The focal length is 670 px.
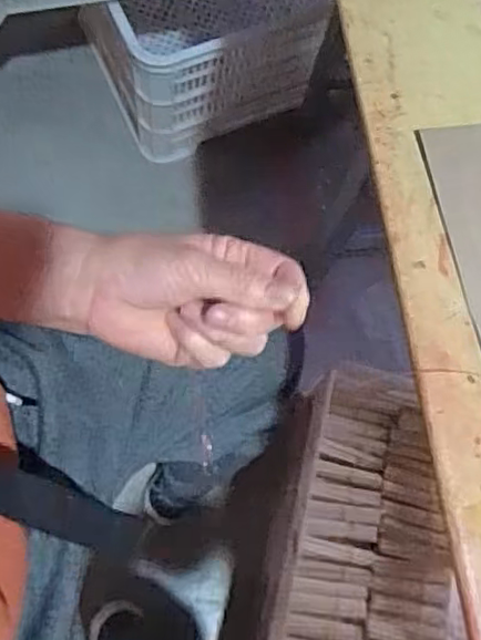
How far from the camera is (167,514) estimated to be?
3.498 ft

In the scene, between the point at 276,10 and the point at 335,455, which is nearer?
the point at 335,455

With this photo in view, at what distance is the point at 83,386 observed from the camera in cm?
58.3

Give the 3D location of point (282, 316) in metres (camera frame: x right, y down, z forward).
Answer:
(0.021, -0.004, 0.351)

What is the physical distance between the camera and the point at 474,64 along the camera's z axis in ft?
1.57

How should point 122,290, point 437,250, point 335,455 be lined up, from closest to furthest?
point 122,290 < point 437,250 < point 335,455

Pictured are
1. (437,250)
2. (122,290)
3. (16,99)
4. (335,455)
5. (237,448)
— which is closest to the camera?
(122,290)

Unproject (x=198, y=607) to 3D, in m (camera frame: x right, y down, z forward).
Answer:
(-0.060, 0.406, 1.078)

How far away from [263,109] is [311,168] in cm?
14.9

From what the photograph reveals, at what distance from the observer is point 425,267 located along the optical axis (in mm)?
428

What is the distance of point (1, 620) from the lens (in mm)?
470

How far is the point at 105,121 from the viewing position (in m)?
1.25

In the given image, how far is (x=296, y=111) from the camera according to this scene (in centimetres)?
122.9

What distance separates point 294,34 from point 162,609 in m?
0.90

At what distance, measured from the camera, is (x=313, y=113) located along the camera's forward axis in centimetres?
122.5

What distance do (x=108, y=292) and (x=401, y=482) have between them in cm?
72.3

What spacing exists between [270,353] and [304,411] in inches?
20.93

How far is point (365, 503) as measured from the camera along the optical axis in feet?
3.17

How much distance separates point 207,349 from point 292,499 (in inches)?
21.37

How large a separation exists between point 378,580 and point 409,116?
678 millimetres

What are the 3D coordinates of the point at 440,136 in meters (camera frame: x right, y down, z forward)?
(0.141, -0.129, 0.456)

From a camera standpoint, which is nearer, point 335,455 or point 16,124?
point 335,455
